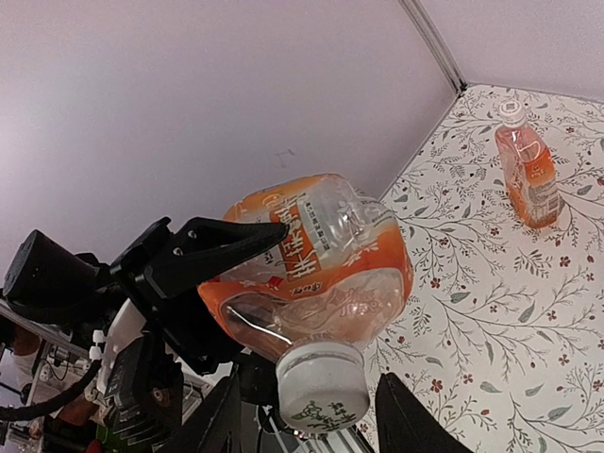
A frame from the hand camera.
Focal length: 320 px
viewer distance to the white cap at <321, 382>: 88 millimeters
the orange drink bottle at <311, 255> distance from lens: 160 millimeters
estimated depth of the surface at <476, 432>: 307 millimeters
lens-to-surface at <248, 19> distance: 480 millimeters
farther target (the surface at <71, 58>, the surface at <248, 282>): the surface at <71, 58>
